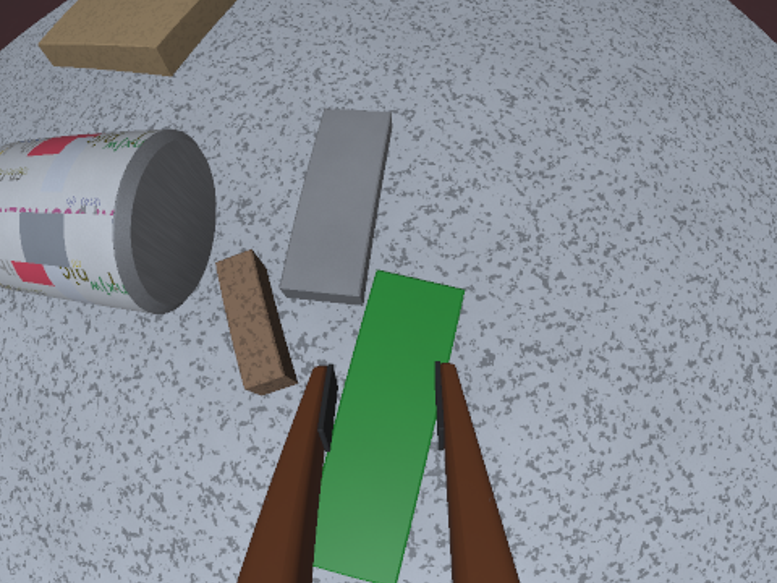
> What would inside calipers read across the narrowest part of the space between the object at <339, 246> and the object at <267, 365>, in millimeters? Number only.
5
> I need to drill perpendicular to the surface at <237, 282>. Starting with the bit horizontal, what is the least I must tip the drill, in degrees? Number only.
90
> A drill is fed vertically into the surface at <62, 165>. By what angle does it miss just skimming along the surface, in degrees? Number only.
84
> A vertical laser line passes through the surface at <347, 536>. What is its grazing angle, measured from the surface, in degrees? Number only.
90
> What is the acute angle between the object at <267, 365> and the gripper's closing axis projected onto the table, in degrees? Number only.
71
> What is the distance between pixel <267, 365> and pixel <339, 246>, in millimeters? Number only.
57
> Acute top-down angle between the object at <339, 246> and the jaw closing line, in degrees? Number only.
83
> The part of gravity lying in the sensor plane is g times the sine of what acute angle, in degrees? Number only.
19
